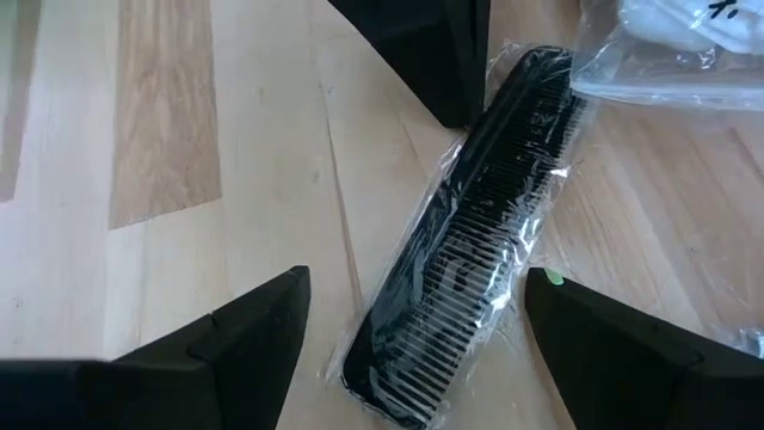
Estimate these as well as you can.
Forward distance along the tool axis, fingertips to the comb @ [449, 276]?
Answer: Approx. 0.005 meters.
